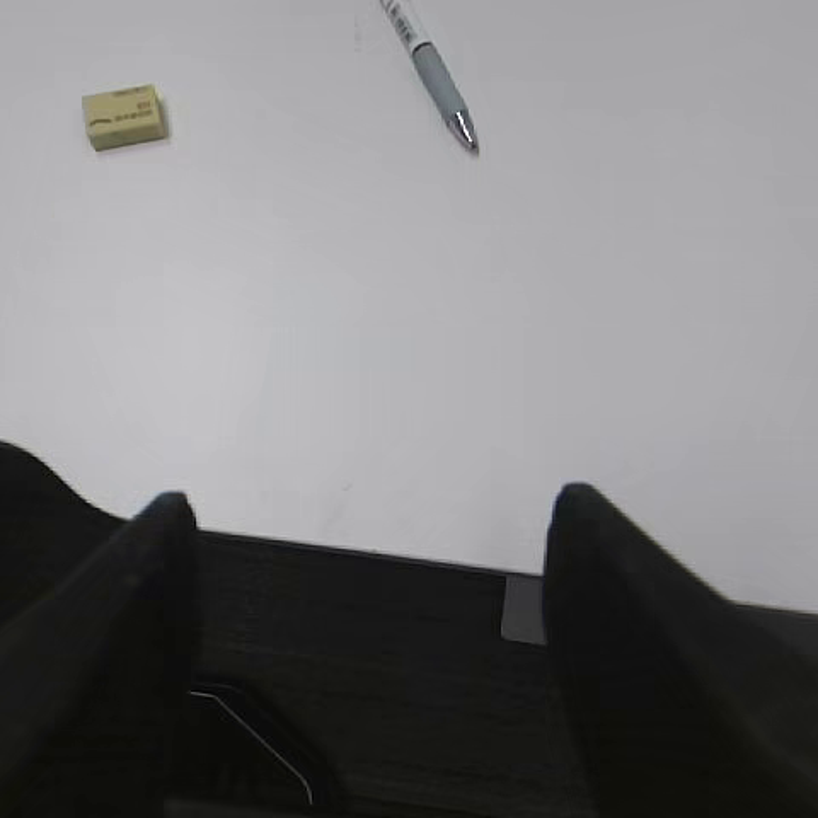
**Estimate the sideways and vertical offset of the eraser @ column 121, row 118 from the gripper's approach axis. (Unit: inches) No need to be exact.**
Left by 4 in, up by 1 in.

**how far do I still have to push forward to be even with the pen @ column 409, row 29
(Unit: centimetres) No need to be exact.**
31 cm.

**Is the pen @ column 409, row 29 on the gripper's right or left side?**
Right.

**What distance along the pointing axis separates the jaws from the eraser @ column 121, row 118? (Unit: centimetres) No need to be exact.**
28 cm.

